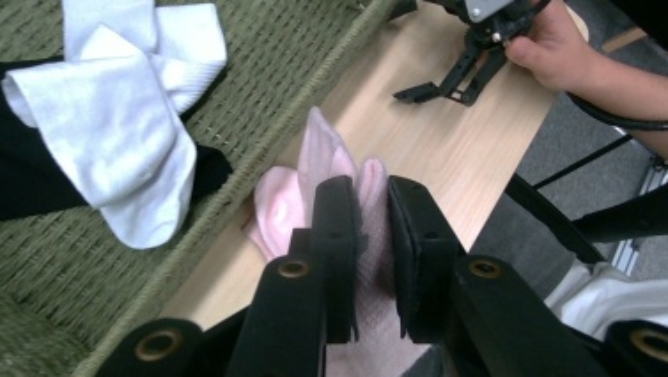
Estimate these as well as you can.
Q1. Along the viewing direction, how far away is the surface at (107, 30), in m? Round it.
A1. 0.28 meters

Q2. Camera-to-white socks at (107, 121) range, in m? Round it.
A2. 0.26 meters

Q3. Where along the depth axis is the surface at (505, 220), counting from the camera, in m? Round it.
A3. 0.49 meters

Q4. nearer the camera? the surface at (275, 300) or the surface at (279, 246)
A4. The surface at (275, 300)

Q5. Tell me whether the surface at (13, 181) is closer to the camera than the surface at (132, 319). Answer yes or no.
A5. No

Q6. How far is the surface at (275, 300) located from the white socks at (107, 121), in m? Round it.
A6. 0.25 meters

Q7. I'm wondering how far the surface at (505, 220) is from the surface at (279, 246). Use m. Round it.
A7. 0.31 meters

Q8. If I'm looking through this camera, how far away is the surface at (84, 250), in m? Round it.
A8. 0.29 meters

